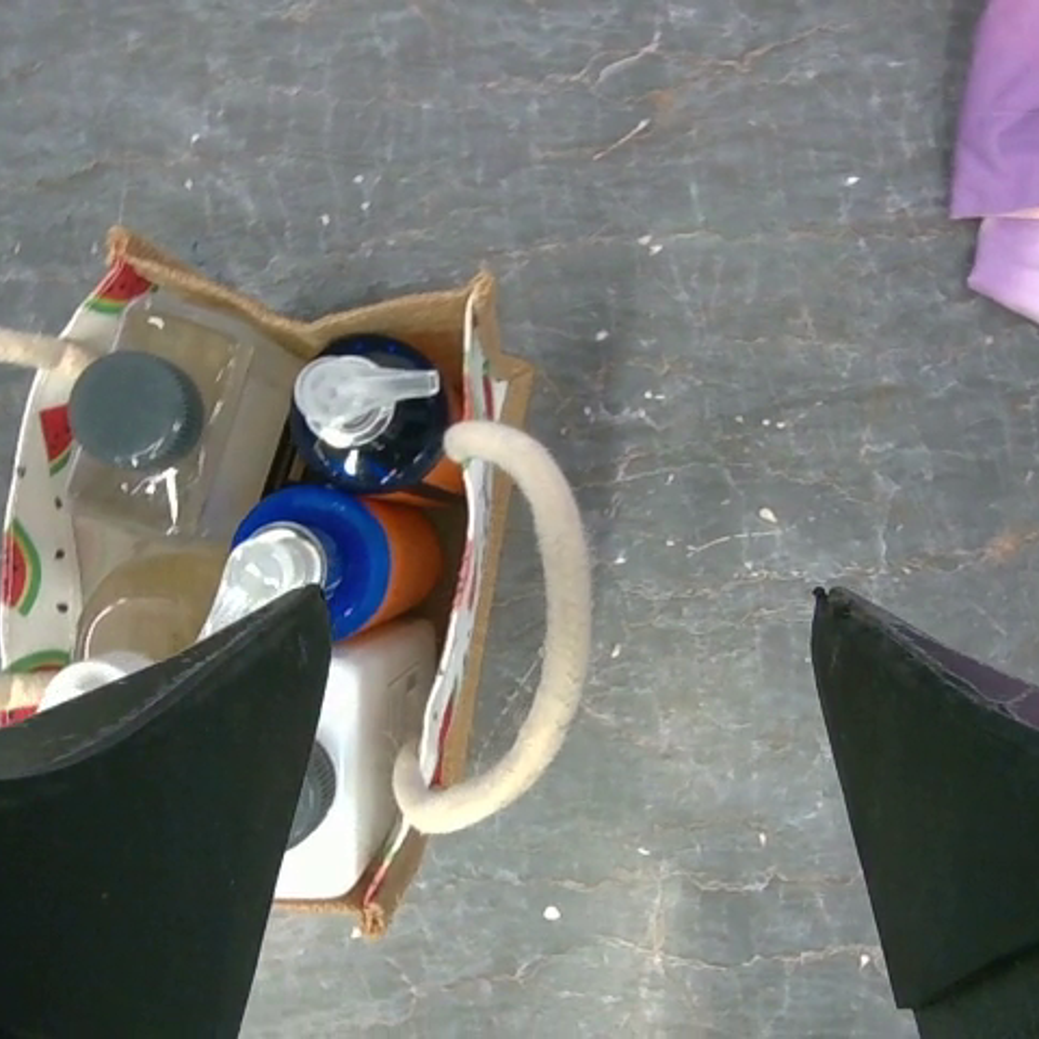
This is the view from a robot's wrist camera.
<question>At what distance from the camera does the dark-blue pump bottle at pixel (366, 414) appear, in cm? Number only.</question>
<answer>26.0</answer>
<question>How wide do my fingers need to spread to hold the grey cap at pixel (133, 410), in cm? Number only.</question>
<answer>3.7</answer>
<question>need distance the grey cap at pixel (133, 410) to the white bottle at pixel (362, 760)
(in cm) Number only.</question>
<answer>12.5</answer>
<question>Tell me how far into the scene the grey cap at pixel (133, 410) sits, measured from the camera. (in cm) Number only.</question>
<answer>24.5</answer>
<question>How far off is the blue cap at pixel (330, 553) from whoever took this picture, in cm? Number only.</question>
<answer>27.0</answer>
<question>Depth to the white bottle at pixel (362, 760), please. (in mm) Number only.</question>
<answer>264</answer>
